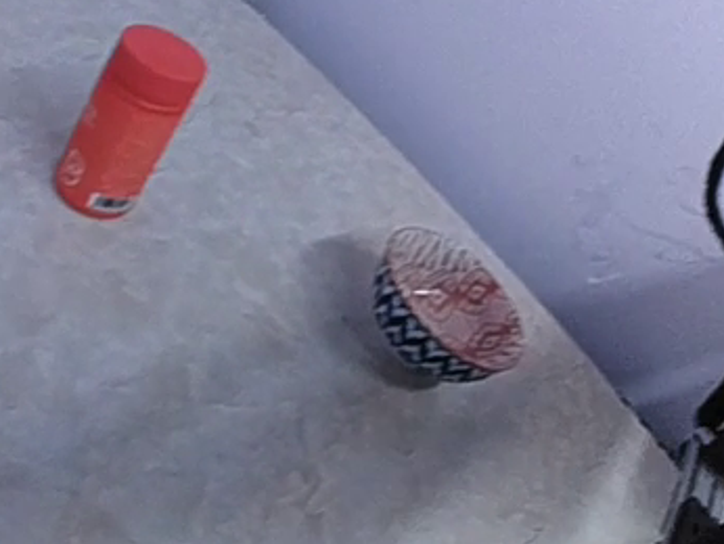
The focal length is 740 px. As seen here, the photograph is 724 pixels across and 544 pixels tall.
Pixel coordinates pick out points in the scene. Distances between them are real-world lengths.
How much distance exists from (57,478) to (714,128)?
62.7 cm

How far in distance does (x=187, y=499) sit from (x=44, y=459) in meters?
0.069

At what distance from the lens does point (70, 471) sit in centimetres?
29.7

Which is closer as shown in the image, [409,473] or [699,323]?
[409,473]

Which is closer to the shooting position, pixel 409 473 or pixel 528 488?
pixel 409 473

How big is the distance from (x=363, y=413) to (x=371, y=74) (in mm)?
484

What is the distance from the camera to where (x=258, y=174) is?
548 millimetres

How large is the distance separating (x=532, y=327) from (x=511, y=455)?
0.168m

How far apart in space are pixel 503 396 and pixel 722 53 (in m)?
0.385

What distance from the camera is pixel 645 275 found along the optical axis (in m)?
0.712

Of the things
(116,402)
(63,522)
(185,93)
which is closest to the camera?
(63,522)

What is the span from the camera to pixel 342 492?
1.266ft

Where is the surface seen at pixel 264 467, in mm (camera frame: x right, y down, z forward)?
(-48, 100, 365)

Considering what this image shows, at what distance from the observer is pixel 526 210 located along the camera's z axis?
0.763 meters

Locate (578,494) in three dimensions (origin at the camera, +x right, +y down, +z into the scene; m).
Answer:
(0.164, 0.162, 0.518)

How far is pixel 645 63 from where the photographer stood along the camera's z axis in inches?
26.08

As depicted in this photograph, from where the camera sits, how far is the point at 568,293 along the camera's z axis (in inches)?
29.86

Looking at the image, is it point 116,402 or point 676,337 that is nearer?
point 116,402

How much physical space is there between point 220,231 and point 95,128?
0.123m

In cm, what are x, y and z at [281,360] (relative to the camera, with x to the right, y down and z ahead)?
(-4.6, 5.2, 42.7)

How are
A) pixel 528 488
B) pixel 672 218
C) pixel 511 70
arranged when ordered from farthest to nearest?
pixel 511 70
pixel 672 218
pixel 528 488

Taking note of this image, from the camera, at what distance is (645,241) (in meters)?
0.705

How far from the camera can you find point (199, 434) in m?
0.354
